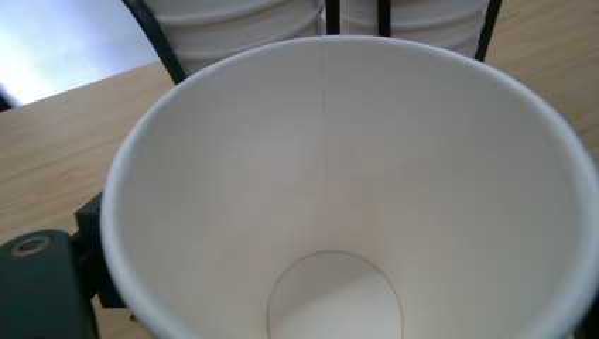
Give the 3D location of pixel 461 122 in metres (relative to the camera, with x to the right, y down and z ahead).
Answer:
(0.041, -0.012, 0.077)

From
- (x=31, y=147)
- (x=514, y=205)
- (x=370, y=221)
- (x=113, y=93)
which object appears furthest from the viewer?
(x=113, y=93)

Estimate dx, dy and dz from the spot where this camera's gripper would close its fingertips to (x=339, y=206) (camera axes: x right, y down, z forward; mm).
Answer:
(10, 19, 7)

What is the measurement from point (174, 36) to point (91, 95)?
12.35 inches

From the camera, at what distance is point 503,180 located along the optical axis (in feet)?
0.228

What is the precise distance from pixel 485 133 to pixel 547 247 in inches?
1.15

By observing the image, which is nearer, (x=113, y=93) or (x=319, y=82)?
(x=319, y=82)

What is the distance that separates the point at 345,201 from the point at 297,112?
0.127ft

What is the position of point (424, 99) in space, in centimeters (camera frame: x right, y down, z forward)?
(3.4, -1.9, 8.2)

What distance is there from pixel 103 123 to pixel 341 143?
30.5 cm

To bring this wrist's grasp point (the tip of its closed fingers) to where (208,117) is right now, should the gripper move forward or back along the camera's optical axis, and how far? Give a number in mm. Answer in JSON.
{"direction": "back", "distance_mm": 25}

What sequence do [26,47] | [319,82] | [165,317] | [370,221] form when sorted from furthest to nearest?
[26,47]
[370,221]
[319,82]
[165,317]

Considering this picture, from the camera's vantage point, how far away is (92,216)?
0.210 ft

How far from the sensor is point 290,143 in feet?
0.321

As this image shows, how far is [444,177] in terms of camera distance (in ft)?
0.280

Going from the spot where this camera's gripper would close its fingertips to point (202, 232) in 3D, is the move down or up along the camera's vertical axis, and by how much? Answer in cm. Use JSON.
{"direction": "down", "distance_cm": 2.2}

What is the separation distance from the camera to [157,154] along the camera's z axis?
2.78 inches

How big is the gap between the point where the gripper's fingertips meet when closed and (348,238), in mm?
40

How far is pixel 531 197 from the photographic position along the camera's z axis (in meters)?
0.062

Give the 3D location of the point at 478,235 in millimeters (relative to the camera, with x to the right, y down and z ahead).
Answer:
(45, 16, 77)

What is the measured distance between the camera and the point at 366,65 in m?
0.085

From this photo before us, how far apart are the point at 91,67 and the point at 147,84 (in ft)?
4.598

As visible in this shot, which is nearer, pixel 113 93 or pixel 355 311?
pixel 355 311

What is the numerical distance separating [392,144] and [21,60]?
5.710 ft

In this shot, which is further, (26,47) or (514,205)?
(26,47)

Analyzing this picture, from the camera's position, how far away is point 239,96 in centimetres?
8.7

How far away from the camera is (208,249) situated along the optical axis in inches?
3.31
